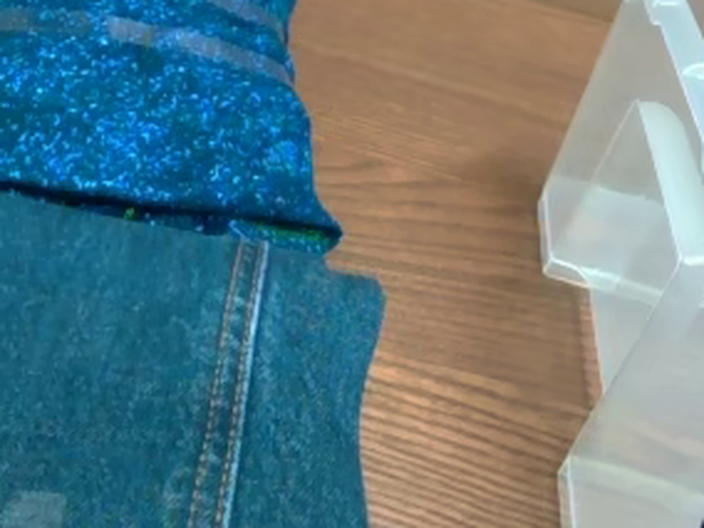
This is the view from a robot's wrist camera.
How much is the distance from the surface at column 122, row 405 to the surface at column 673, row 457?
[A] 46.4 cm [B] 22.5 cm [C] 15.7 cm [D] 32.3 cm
[C]
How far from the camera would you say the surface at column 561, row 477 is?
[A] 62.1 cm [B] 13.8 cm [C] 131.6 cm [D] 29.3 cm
[D]
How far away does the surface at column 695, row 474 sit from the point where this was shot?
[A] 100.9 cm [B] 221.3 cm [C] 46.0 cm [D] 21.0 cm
[D]
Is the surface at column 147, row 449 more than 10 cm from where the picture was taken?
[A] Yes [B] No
[A]
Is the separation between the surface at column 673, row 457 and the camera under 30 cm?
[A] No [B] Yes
[B]
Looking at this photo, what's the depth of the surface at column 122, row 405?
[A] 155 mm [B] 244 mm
[B]
